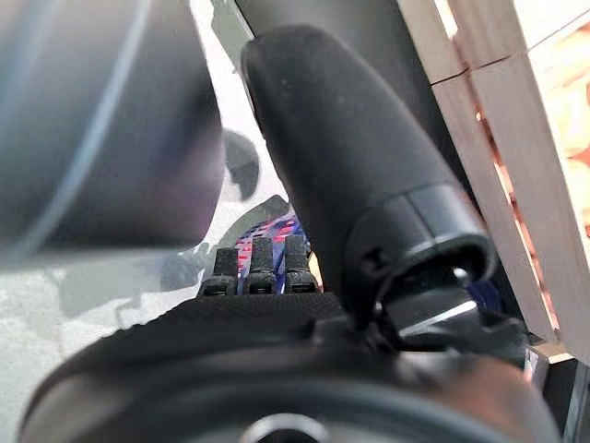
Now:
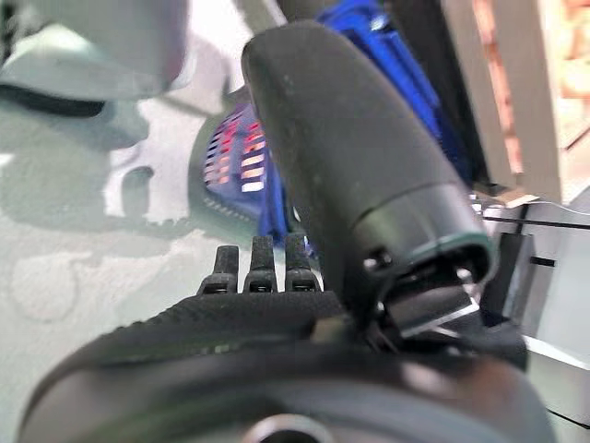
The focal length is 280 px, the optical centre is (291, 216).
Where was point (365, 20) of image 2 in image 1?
hidden
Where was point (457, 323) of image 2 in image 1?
on the gripper
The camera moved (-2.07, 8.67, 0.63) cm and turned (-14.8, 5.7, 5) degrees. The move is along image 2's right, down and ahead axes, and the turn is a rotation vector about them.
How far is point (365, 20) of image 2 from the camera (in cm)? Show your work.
Match in image 1: hidden, so can't triangulate
Depth by eye ≈ 32.5 cm
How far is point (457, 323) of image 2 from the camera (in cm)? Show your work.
Match in image 1: it moves with the camera, so can't triangulate
Depth by eye ≈ 5.5 cm
